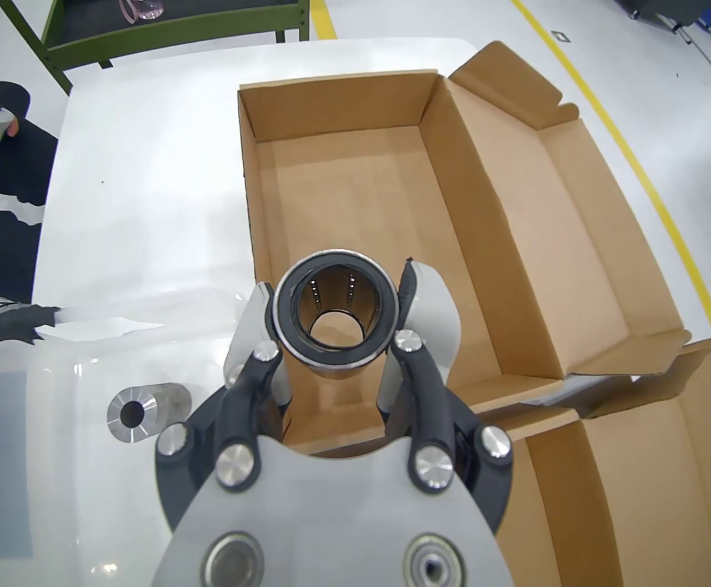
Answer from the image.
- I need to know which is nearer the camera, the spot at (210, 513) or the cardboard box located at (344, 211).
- the spot at (210, 513)
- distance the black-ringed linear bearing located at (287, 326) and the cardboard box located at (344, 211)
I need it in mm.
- 205mm
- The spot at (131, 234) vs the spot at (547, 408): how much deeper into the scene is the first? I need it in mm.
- 78mm
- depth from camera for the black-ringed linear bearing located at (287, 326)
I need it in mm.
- 102mm
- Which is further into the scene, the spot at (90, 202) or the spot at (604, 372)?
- the spot at (90, 202)
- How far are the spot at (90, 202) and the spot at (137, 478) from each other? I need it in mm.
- 285mm
